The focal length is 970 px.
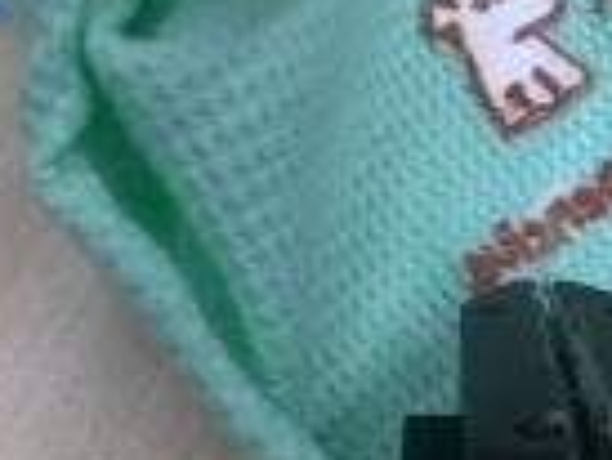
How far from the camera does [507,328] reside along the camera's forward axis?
0.09 meters

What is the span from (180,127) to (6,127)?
0.03 meters

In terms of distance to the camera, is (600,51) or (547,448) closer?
(547,448)

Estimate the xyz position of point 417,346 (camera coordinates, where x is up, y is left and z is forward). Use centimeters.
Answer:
(-1.2, -1.1, 9.7)

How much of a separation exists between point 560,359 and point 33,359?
62mm

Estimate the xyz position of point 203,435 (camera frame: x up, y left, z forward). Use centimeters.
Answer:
(-2.3, 1.1, 11.2)

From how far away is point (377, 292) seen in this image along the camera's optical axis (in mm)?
99

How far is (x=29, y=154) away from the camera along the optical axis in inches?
4.61

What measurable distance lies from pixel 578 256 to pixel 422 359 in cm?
2.0

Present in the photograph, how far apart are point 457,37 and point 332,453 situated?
4.8cm

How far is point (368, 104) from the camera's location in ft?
0.35

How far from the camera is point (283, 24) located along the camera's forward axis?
0.11 m

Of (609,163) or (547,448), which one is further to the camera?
(609,163)

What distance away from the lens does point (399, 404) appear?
9.5cm

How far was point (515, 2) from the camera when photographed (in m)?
0.11

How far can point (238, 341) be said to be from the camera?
105mm

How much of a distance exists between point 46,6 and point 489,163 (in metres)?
0.05

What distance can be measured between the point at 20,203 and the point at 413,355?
54 millimetres

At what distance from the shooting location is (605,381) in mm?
79

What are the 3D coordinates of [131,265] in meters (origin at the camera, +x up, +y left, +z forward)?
(-0.004, 0.019, 0.115)
